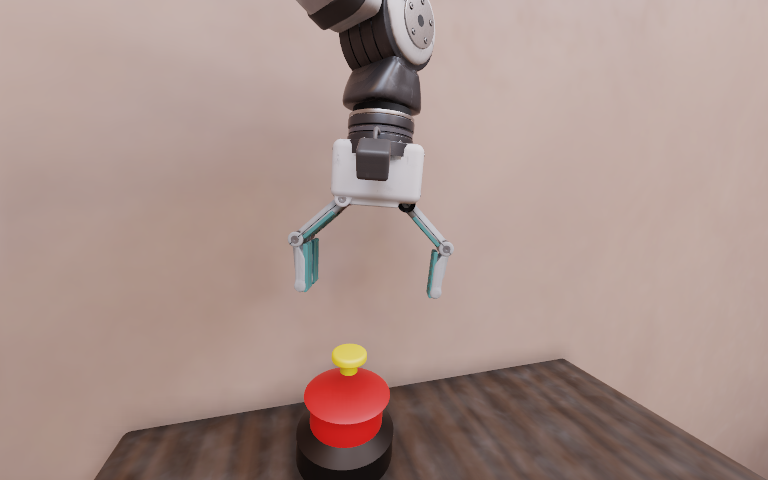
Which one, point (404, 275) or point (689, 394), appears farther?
point (689, 394)

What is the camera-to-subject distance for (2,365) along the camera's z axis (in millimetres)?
331

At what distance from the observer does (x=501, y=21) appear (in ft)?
1.53

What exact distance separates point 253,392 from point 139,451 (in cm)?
13.5

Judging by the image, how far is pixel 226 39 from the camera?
35.1 cm

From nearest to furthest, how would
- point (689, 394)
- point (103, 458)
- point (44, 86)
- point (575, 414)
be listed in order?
point (44, 86)
point (103, 458)
point (575, 414)
point (689, 394)

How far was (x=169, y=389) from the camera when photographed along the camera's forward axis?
392mm

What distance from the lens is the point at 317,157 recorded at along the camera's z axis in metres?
0.41

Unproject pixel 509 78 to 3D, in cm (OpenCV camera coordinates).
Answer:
(21.2, -27.3, 48.7)

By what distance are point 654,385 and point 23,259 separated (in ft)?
4.19

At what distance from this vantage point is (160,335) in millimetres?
378

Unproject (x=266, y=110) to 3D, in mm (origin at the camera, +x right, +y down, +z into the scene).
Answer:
(-154, -169, 377)

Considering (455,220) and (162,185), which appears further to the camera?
(455,220)

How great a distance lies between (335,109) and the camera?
405 mm

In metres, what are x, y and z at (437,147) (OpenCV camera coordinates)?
(0.086, -0.149, 0.464)

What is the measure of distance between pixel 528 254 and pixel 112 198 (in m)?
0.65

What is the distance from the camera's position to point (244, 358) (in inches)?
16.44

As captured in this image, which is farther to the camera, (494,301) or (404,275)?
(494,301)

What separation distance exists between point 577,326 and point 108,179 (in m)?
0.85

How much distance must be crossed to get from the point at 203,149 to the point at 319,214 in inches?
8.14

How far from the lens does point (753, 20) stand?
2.207ft

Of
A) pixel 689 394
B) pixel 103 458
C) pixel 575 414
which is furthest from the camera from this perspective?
pixel 689 394

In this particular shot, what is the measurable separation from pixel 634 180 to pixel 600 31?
30.8cm
